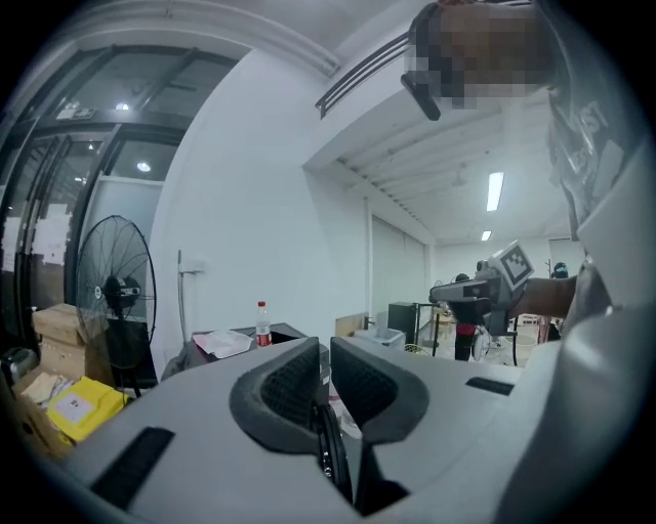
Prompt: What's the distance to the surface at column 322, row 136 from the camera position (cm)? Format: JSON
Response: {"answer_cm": 129}

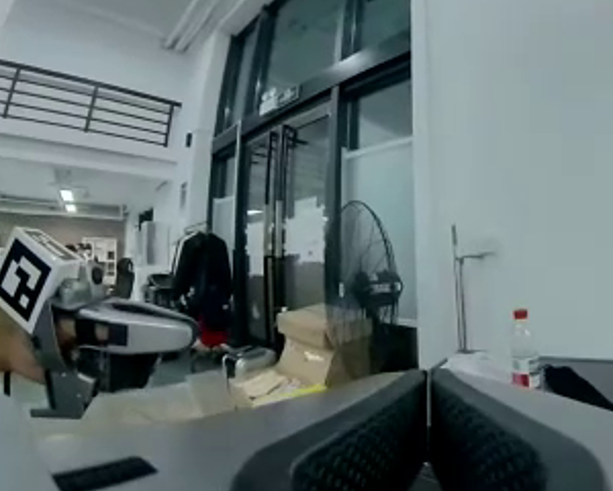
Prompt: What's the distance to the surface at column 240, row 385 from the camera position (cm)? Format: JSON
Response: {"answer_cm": 176}

